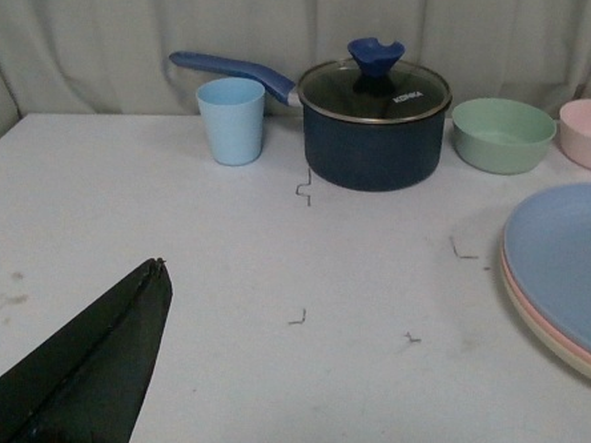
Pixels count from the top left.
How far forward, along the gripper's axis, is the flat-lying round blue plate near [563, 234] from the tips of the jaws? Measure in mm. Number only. 308
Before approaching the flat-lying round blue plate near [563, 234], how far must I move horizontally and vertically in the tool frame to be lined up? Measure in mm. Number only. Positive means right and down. +212, +241
